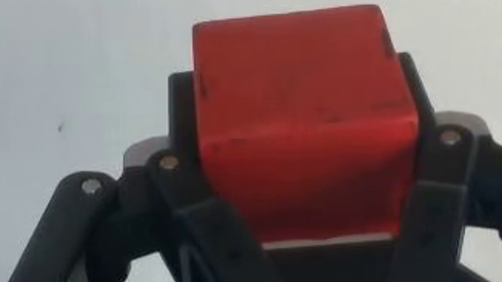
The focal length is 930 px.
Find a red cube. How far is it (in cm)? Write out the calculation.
Position in the image: (302, 120)
Endpoints: (198, 137), (419, 119)
Size in pixels = √((419 - 198)² + (137 - 119)²) = 222 px
Real size ≈ 4.1 cm
Depth = focal length · real size / size in pixels = 930 · 4.1 / 222 = 17.2 cm
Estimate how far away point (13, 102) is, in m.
0.626
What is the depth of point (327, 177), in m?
0.184
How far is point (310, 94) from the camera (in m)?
0.183
